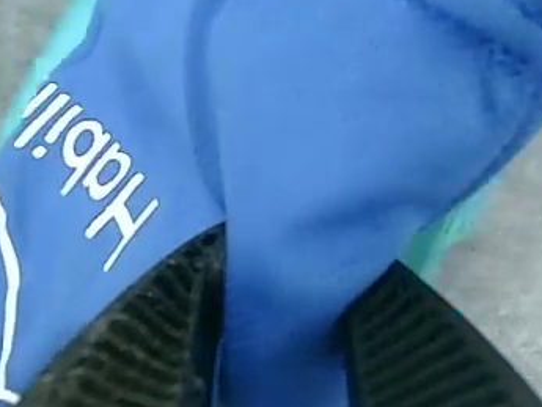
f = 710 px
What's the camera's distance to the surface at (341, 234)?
11.5 cm
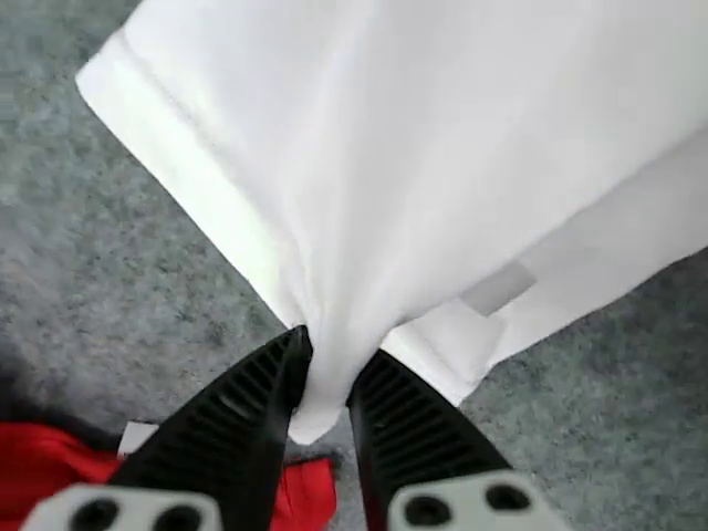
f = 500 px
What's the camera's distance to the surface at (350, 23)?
13.1 cm
